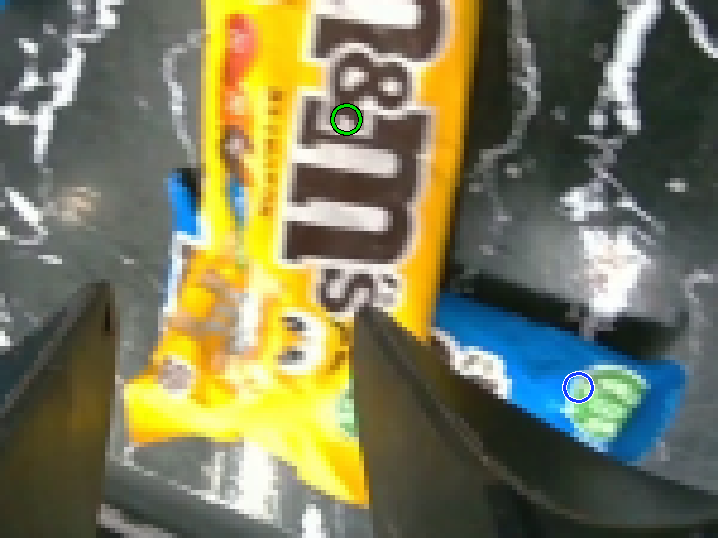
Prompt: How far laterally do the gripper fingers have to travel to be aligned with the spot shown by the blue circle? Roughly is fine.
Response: 7 cm right.

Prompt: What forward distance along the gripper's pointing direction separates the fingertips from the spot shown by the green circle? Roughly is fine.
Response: 4 cm.

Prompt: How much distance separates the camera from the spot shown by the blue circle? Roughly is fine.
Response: 18 cm.

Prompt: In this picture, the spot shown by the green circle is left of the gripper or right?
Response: Right.

